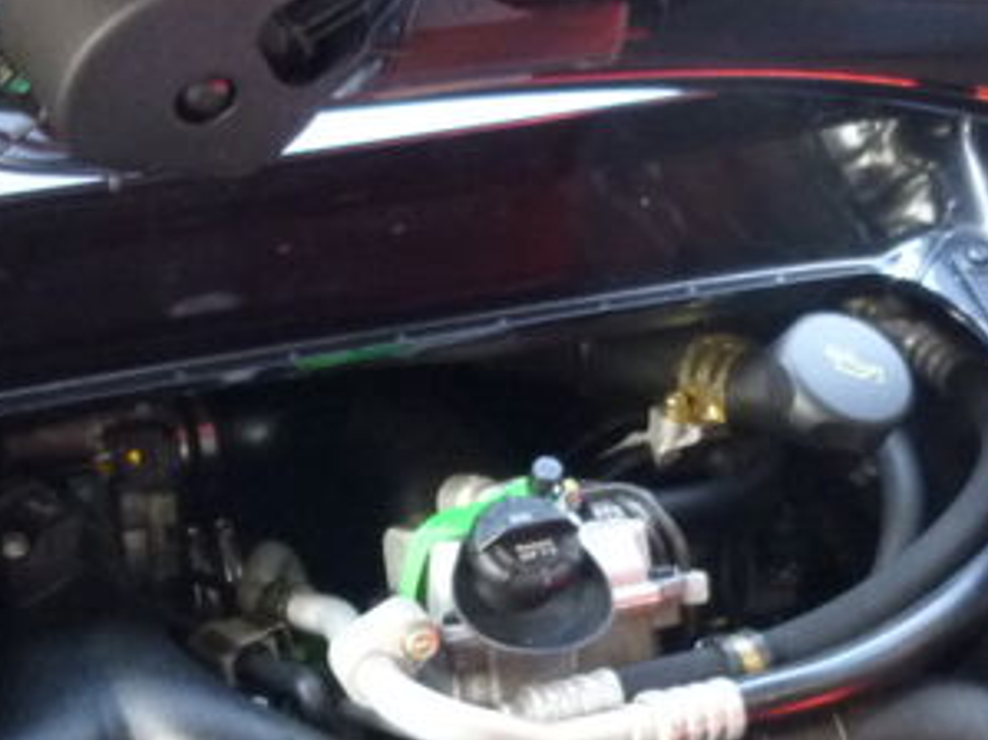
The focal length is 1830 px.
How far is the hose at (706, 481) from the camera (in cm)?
106.5
